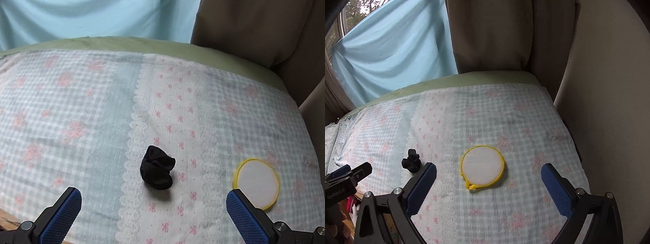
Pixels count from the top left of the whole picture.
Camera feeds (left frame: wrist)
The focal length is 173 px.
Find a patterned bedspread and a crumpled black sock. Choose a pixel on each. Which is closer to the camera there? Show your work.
Patterned bedspread: pixel (43, 126), depth ~ 32.3 cm
Crumpled black sock: pixel (157, 171), depth ~ 26.8 cm
Comparison: 26.8 < 32.3
Closer: crumpled black sock
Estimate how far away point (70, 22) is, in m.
0.627
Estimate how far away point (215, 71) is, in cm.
44.6
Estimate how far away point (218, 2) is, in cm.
38.8
